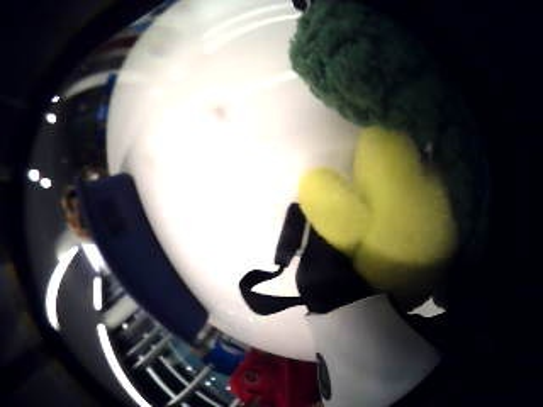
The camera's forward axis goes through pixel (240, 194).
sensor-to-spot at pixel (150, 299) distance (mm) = 151
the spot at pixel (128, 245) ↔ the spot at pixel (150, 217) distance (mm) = 55
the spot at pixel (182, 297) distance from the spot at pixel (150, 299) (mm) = 71
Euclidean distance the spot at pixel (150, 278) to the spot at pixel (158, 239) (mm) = 70
